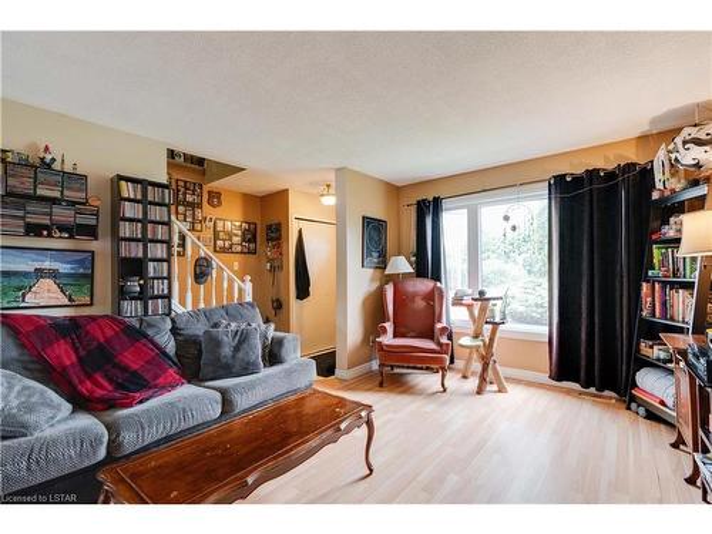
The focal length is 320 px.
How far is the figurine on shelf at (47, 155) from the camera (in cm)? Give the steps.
Edge pixels: (47, 143), (47, 168)
Physical size ≈ 17.2 cm
Size in pixels = 168 - 143 = 25 px
Depth = focal length · physical size / size in pixels = 320 · 17.2 / 25 = 220.2 cm
